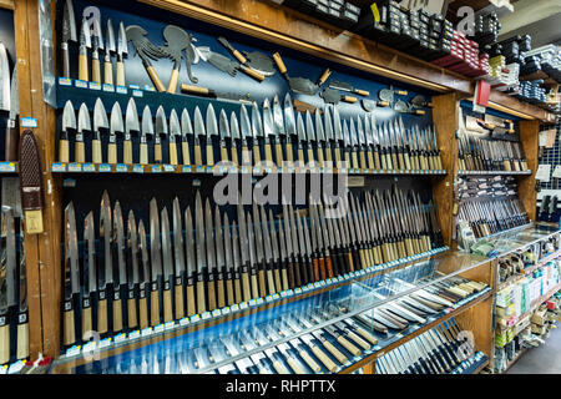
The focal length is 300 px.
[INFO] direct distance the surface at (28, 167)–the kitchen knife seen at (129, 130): 0.34m
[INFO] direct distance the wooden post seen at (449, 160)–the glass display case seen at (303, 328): 1.54m
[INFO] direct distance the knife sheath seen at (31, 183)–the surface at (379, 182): 1.75m
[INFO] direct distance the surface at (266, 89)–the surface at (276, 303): 1.03m
